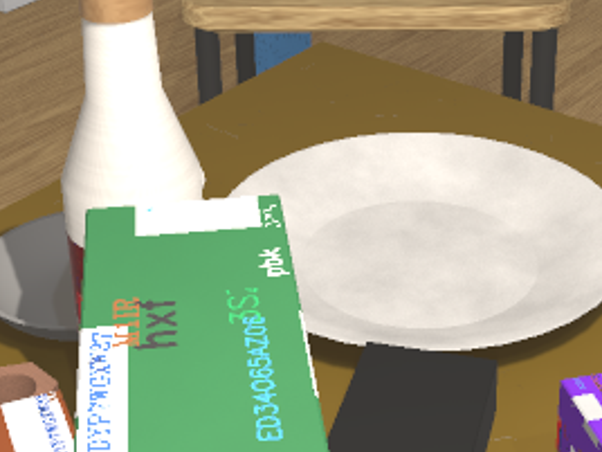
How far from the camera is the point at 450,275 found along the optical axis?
31.02 inches

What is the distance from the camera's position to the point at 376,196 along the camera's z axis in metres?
0.859

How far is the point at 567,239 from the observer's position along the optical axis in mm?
804

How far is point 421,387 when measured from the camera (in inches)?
25.92

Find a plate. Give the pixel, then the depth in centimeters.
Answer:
[443, 239], 82.0 centimeters

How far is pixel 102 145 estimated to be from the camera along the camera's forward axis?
1.929ft

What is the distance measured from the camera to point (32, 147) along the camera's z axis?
230.2cm

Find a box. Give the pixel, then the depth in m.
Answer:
[409,437], 0.629 m
